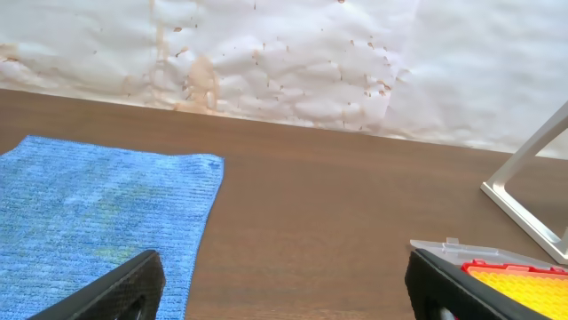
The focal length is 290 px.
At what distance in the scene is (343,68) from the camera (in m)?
0.57

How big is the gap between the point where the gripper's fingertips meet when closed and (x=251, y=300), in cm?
19.4

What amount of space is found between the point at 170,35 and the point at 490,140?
2.377 feet

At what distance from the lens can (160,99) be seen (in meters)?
0.59

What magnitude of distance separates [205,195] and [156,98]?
1.026ft

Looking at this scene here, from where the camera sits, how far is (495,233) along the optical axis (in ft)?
1.32

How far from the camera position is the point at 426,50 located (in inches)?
22.10

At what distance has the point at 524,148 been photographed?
16.98 inches

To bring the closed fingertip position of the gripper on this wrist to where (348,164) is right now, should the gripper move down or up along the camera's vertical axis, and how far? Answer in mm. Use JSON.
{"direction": "up", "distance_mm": 30}

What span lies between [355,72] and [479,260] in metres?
0.39

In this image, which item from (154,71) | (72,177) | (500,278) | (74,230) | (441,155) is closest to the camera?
(500,278)

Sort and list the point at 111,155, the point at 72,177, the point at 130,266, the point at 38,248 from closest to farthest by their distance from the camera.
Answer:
the point at 130,266
the point at 38,248
the point at 72,177
the point at 111,155

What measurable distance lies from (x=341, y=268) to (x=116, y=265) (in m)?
0.23

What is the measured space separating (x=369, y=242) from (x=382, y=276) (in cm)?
5.0

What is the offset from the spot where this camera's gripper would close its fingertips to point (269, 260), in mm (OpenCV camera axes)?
(-9, 70, 210)

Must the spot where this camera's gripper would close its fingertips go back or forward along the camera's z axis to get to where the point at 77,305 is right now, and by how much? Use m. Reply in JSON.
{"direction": "back", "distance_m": 0.031}

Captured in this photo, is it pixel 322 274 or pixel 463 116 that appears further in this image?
pixel 463 116

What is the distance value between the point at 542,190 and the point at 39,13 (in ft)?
3.19

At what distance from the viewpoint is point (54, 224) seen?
0.992 ft

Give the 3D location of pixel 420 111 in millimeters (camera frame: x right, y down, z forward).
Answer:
(308, -108, 620)

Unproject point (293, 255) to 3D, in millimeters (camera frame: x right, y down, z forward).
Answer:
(17, 104, 317)

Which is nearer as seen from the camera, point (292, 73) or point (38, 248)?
point (38, 248)

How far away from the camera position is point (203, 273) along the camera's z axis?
282 millimetres

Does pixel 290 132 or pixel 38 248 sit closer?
pixel 38 248

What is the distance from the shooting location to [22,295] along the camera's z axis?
0.775ft

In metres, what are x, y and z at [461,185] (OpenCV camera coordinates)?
(0.324, 0.042, 0.503)

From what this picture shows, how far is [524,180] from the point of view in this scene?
1.833 feet
